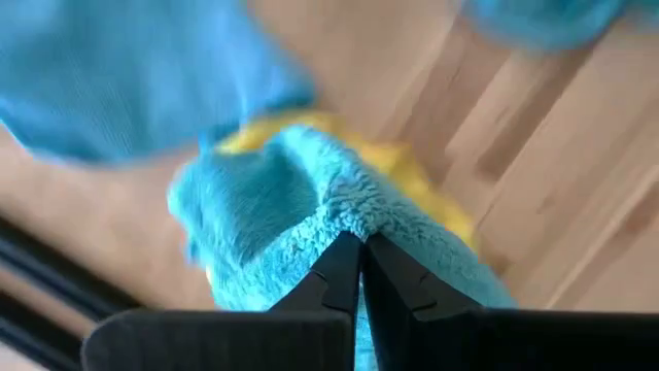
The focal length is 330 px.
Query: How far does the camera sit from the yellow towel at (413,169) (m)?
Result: About 0.23 meters
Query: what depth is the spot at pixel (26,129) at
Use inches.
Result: About 8 inches
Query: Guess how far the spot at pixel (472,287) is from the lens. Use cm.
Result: About 11 centimeters
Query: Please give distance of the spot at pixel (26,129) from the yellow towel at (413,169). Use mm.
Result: About 256 millimeters
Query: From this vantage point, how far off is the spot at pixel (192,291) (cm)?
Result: About 25 centimeters
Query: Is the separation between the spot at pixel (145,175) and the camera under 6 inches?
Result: No
